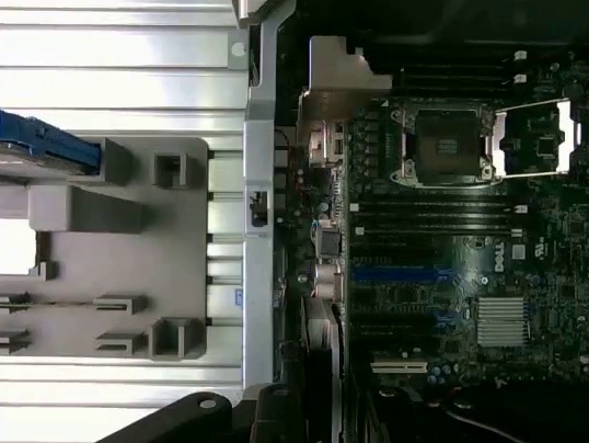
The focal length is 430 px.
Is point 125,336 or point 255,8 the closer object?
point 255,8

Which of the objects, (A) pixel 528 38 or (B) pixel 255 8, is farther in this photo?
(A) pixel 528 38

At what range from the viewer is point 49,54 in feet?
1.39

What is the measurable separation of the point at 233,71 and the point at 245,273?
0.25 meters

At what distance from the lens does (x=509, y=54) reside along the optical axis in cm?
39.0

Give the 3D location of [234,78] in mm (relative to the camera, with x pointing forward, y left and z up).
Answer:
(415, 57, 136)

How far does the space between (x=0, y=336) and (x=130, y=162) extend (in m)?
0.20

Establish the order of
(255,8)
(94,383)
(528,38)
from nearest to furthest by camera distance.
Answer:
(255,8)
(528,38)
(94,383)

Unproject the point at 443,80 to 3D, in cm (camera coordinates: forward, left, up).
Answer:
(39.4, -13.7, 12.8)

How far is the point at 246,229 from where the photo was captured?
0.24 meters

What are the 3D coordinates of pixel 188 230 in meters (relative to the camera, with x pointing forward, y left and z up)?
(0.409, 0.100, -0.009)

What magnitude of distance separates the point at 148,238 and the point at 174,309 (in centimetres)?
7.2

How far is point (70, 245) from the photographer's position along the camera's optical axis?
0.41 metres

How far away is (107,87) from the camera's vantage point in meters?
0.42

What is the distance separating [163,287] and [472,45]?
362mm

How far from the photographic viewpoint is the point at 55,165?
0.33 m

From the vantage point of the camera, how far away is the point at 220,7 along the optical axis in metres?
0.42

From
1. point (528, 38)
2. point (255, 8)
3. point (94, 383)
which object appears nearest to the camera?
point (255, 8)

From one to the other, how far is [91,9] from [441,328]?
1.477ft

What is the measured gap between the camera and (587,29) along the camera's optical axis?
357 mm

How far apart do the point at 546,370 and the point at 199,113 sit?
40.3cm

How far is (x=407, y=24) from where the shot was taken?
36.6 centimetres
